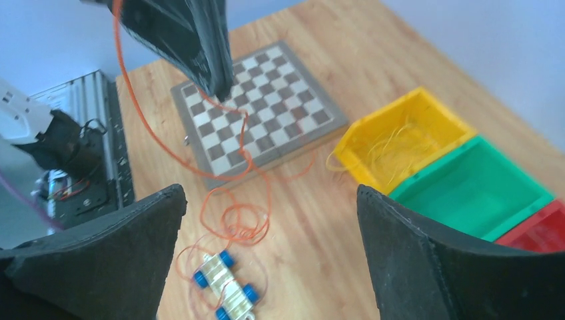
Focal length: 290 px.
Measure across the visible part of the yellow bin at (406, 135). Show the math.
Real span ≈ 18.4 cm
Opposite edges: (350, 172), (446, 107)
Span in the image = sqrt((446 - 350)^2 + (172 - 107)^2) = 116 px
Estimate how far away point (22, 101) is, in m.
0.434
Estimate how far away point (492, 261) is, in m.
0.053
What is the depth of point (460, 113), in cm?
53.7
